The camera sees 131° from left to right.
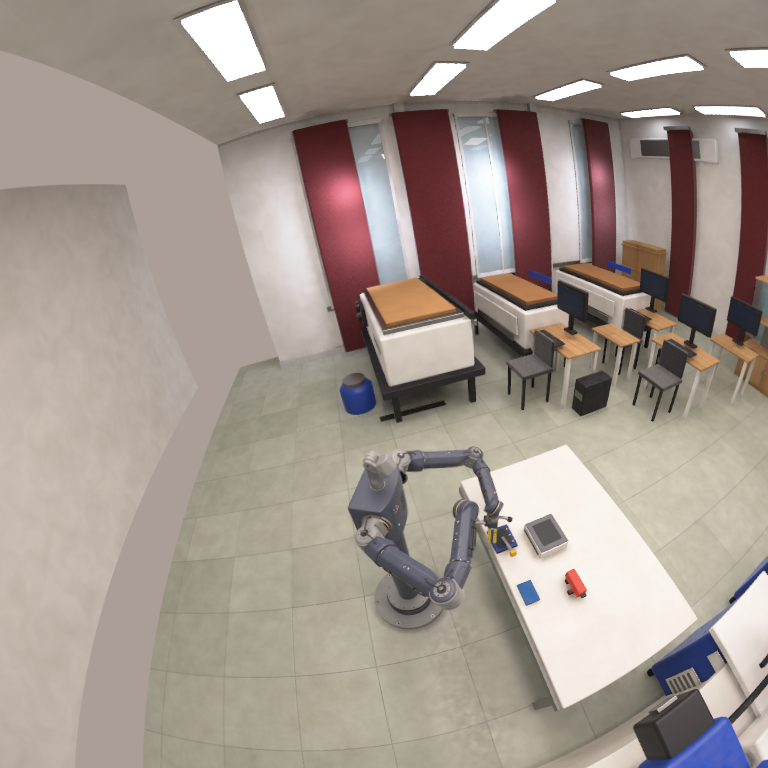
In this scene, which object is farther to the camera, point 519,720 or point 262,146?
point 262,146

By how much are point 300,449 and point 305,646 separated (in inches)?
93.46

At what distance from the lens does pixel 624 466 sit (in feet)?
8.833

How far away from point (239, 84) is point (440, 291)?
3510 mm

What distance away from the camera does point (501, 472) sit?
2114 millimetres

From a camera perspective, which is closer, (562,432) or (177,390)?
(562,432)

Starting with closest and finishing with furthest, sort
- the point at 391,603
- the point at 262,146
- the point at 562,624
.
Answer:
the point at 562,624 → the point at 391,603 → the point at 262,146

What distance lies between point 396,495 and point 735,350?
4725 mm

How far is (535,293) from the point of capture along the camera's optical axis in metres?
4.117

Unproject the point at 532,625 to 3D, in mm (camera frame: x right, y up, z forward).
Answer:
(712, -1158, 1214)

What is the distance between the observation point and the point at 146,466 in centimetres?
384.4

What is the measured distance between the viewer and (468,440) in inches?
139.98

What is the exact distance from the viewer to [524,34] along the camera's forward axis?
1729 mm

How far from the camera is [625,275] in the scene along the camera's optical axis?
552.5cm

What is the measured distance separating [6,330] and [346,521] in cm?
395.2

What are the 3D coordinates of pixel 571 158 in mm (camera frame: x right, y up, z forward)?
(3680, 4425, 4847)

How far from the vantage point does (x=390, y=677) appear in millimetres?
1652

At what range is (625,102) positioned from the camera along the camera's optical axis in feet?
10.562

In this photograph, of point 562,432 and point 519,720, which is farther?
point 562,432

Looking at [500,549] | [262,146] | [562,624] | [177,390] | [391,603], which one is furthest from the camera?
[177,390]

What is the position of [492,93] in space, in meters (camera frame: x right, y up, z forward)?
(1.725, 4.618, 3.747)

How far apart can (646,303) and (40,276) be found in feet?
26.359

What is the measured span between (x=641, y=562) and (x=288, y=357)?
5.864 metres
